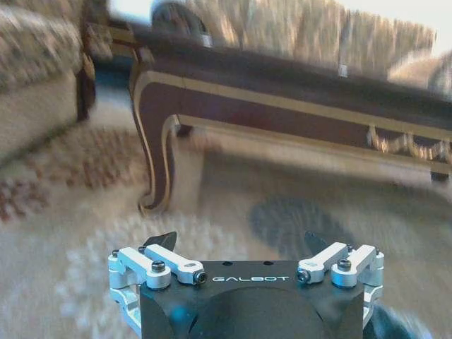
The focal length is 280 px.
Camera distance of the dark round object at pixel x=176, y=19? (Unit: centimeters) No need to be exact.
163

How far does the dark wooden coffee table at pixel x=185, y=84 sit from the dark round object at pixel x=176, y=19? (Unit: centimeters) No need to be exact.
120

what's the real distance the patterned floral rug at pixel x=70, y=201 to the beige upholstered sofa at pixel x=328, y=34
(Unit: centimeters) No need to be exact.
225

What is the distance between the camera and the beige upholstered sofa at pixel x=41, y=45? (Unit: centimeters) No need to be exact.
83

